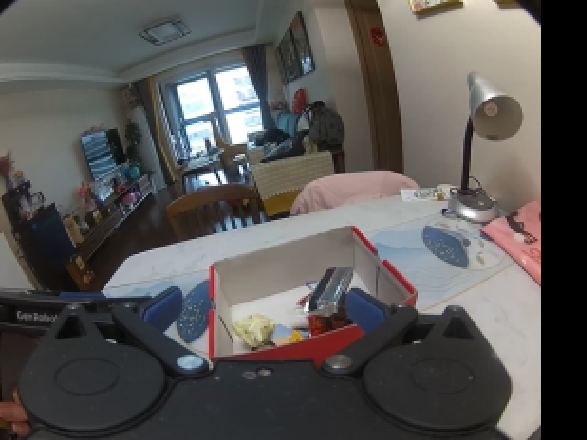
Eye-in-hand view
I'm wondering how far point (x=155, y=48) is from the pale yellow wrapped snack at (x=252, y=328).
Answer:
15.0 feet
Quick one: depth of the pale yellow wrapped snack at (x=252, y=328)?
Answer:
1.2 feet
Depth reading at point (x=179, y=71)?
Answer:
13.4 feet
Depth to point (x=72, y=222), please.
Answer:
7.0 feet
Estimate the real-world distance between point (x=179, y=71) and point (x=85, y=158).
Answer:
8.5 feet
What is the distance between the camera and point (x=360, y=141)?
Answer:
6.9 feet
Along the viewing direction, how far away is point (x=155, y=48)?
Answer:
10.2 feet
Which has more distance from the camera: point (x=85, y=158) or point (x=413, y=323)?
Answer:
Point (x=85, y=158)
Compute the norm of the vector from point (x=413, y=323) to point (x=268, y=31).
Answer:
14.2 feet
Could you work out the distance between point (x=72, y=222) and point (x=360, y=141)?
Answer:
10.0 feet
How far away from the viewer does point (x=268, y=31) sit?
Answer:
10.0 feet
